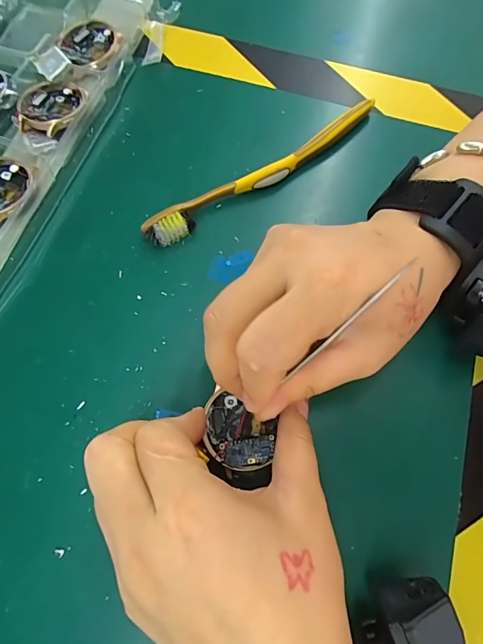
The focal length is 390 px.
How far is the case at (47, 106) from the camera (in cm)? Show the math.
Edge pixels: (17, 104), (84, 104)
Actual size across the view ≈ 4.6 cm
Size in pixels = 84 - 17 = 67 px
Distance from the camera = focal length × actual size / size in pixels = 390 × 4.6 / 67 = 26.8 cm
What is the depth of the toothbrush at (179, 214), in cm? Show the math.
Edge pixels: (142, 233), (373, 106)
Actual size across the view ≈ 17.0 cm
Size in pixels = √((373 - 142)² + (233 - 106)²) = 264 px
Distance from the camera = focal length × actual size / size in pixels = 390 × 17.0 / 264 = 25.1 cm
